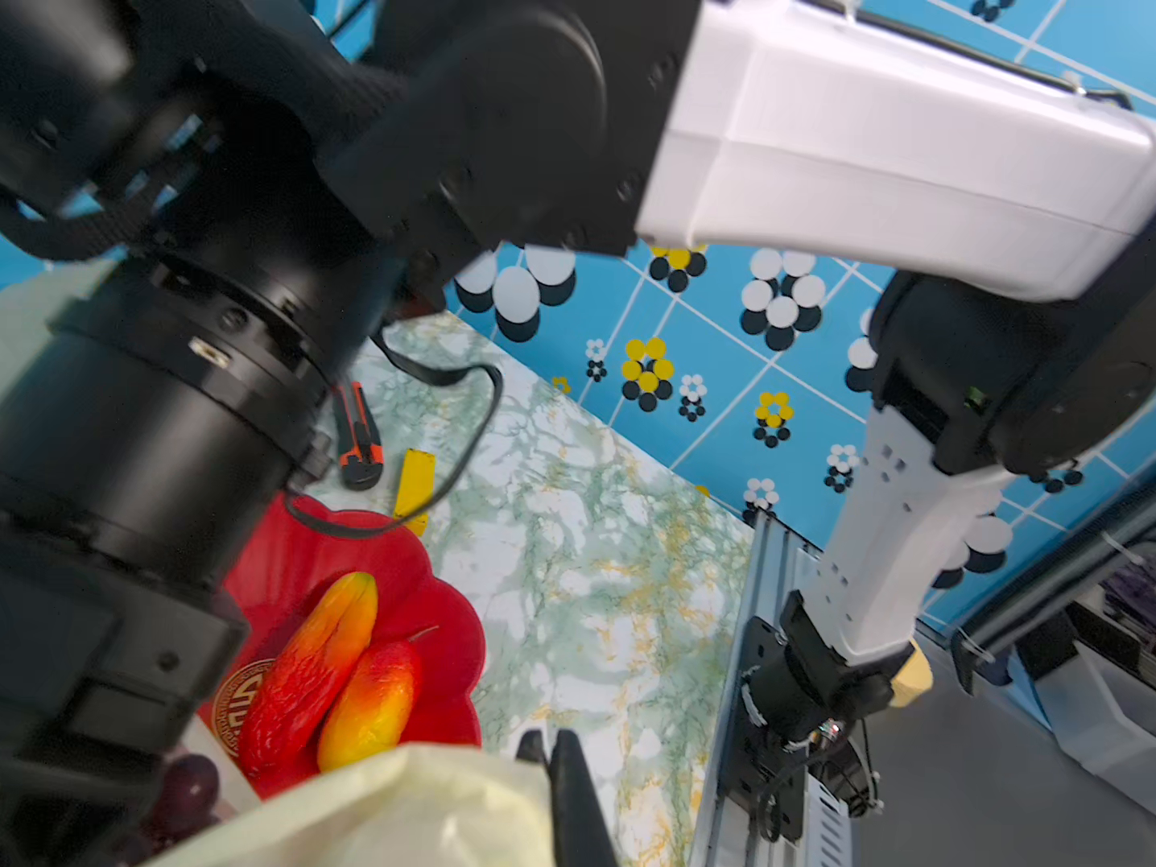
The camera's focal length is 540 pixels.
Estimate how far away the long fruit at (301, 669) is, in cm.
31.6
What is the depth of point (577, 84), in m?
0.104
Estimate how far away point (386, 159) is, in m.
0.106
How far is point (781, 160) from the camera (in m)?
0.140
